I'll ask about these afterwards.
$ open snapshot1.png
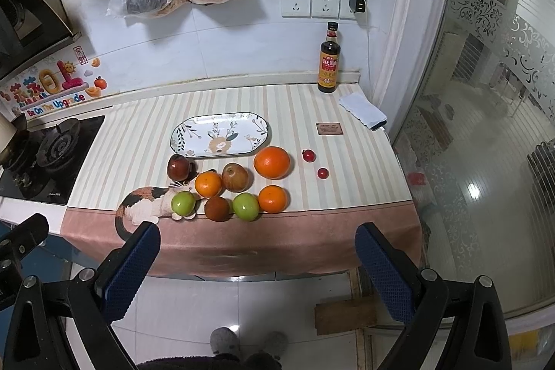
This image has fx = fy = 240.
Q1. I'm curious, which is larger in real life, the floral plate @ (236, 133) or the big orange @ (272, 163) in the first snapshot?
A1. the floral plate

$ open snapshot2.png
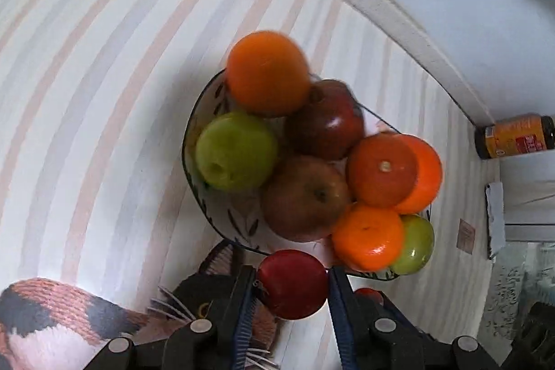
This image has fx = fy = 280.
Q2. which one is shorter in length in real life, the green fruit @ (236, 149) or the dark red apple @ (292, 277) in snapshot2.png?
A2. the dark red apple

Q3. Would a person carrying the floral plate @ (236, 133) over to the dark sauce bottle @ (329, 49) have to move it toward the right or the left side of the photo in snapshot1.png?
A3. right

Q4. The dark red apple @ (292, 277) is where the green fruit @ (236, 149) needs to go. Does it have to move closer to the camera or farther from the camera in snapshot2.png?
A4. closer

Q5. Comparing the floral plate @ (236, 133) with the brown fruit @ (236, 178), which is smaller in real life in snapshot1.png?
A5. the brown fruit

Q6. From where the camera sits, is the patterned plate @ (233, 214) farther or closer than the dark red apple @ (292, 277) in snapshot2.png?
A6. farther

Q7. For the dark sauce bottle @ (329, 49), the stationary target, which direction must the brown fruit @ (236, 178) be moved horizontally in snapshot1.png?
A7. right

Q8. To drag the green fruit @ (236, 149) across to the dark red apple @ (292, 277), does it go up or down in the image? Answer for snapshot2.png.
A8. down

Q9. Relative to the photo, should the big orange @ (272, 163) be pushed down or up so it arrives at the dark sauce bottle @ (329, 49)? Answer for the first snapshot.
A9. up

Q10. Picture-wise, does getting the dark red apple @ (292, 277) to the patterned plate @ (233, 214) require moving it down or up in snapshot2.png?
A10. up

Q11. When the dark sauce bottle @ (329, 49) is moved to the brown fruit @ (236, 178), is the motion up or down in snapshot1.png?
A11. down

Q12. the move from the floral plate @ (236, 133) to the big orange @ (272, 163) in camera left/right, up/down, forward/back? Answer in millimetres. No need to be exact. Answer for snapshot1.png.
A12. right by 95 mm, down by 80 mm, back by 128 mm

